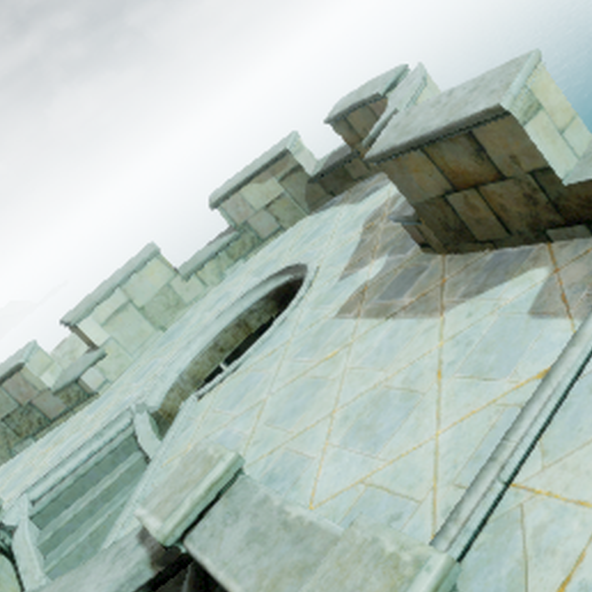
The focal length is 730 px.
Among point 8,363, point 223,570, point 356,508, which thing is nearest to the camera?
point 356,508

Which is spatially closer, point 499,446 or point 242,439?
point 499,446

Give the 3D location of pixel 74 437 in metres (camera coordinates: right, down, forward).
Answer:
(-3.65, 2.31, 14.10)

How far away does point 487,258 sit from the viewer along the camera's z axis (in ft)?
23.7

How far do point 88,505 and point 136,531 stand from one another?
4.69m

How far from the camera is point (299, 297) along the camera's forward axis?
10828 mm

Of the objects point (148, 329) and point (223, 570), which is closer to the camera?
point (223, 570)

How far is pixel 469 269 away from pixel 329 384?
183 centimetres

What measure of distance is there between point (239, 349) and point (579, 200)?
38.1 ft

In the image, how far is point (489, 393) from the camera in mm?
5355

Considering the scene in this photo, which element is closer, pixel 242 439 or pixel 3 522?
pixel 242 439

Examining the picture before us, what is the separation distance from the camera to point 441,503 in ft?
15.8

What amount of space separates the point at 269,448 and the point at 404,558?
3585 mm

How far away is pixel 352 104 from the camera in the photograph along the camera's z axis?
13.0 metres

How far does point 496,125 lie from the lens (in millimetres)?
5793

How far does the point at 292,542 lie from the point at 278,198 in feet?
35.4

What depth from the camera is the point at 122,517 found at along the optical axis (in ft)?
28.6

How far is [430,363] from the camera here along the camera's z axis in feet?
21.0

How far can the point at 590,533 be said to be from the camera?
3708 mm

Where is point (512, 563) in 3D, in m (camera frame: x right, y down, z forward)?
(1.17, 1.40, 3.98)

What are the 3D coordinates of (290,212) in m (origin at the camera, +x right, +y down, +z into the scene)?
(-0.04, -1.83, 15.72)

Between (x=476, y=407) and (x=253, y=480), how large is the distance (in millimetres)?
2323

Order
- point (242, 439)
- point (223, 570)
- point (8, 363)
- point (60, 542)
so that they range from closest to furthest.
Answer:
point (223, 570) → point (242, 439) → point (60, 542) → point (8, 363)
